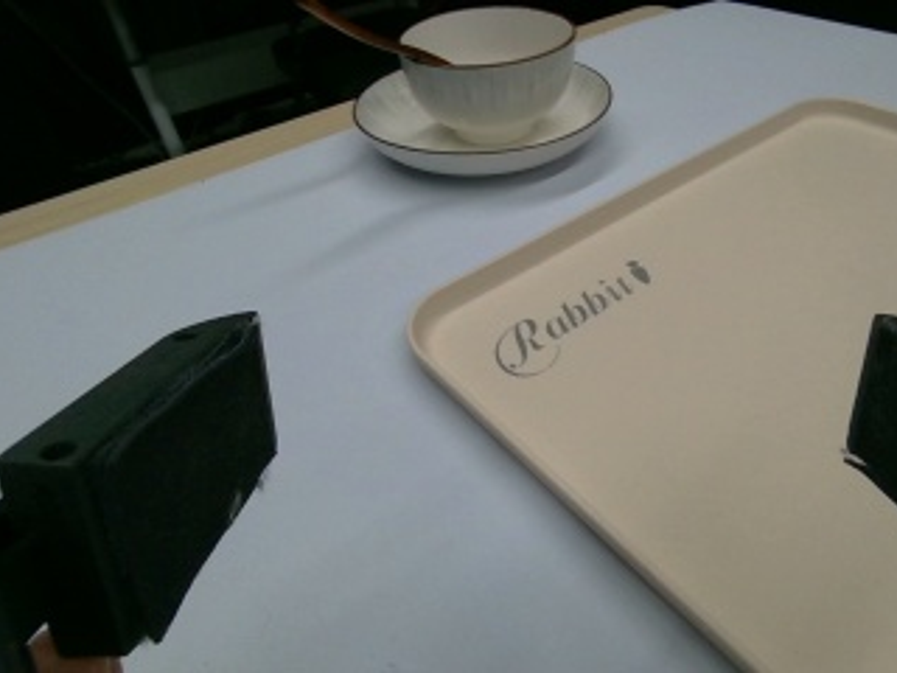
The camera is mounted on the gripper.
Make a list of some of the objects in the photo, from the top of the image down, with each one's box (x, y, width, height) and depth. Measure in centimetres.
white teacup: [401, 6, 174, 140], 35.4 cm
white saucer: [353, 64, 258, 113], 44.4 cm

